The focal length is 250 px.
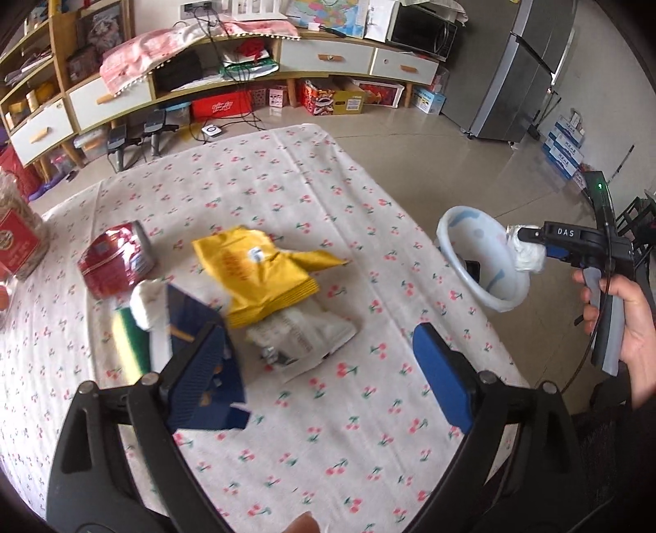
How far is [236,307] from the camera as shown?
17.8cm

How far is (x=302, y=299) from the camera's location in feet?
0.650

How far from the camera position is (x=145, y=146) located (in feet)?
2.725

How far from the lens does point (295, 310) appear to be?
197mm

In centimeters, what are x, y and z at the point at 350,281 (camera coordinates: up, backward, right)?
(-2.3, -24.7, 3.2)

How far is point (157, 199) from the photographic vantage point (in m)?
0.274

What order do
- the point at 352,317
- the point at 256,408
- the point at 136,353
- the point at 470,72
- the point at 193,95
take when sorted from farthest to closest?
the point at 470,72 > the point at 193,95 > the point at 352,317 > the point at 256,408 > the point at 136,353

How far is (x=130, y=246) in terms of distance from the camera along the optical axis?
0.192 meters

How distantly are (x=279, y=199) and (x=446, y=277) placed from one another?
0.725ft

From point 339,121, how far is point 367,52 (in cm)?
41.5

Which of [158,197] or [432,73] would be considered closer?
[158,197]

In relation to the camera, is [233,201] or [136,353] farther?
[233,201]

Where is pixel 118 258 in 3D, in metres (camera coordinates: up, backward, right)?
(-0.001, -0.190, -0.195)

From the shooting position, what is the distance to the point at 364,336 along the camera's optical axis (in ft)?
0.715

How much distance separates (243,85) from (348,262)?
1105 millimetres

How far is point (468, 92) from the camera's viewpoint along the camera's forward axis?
109.9cm

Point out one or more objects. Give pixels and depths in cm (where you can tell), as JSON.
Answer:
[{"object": "cloth", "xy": [287, 451], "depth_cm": 15.6}, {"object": "dark blue packet", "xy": [193, 308]}, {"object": "white bin", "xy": [464, 230], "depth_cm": 40.0}, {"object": "red can", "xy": [117, 258], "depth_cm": 19.0}, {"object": "white wrapper", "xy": [304, 331], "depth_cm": 19.0}, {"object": "yellow bag", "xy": [254, 270], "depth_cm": 21.1}]

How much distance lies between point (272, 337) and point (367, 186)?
24.8cm
